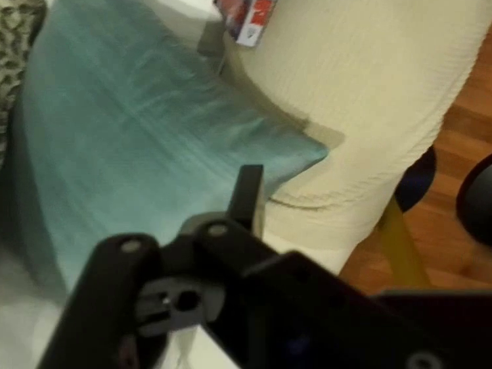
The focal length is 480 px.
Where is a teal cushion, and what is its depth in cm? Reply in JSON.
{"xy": [132, 132], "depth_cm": 47.0}
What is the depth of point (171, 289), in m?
0.111
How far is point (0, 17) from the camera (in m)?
0.546
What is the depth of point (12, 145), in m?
0.534
